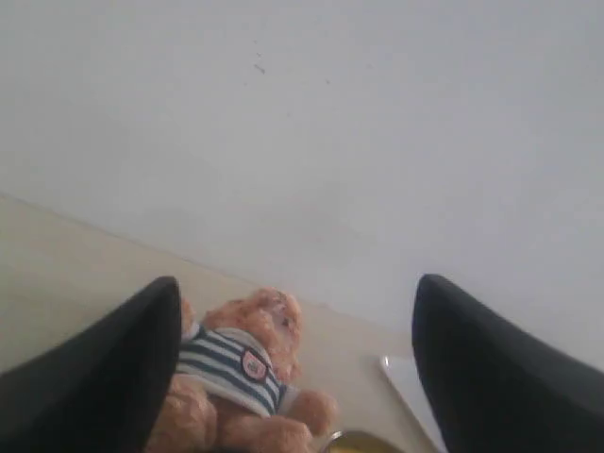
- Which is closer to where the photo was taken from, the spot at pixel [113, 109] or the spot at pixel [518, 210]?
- The spot at pixel [113, 109].
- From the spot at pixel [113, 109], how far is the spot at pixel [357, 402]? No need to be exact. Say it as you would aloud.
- Fifty-one centimetres.
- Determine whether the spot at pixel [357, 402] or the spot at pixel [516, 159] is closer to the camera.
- The spot at pixel [357, 402].
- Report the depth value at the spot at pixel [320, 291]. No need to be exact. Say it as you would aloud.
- Eighty-two centimetres.
